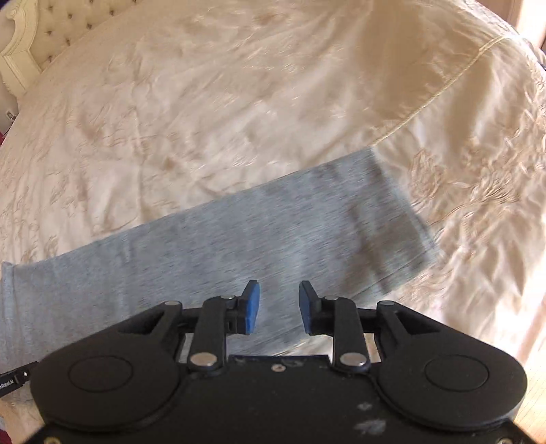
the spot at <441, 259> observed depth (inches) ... 8.1
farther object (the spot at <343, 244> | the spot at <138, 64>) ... spot at <138, 64>
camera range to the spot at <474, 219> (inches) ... 8.1
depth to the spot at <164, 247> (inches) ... 8.1
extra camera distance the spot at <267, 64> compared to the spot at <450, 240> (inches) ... 4.2
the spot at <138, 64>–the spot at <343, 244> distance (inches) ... 20.8
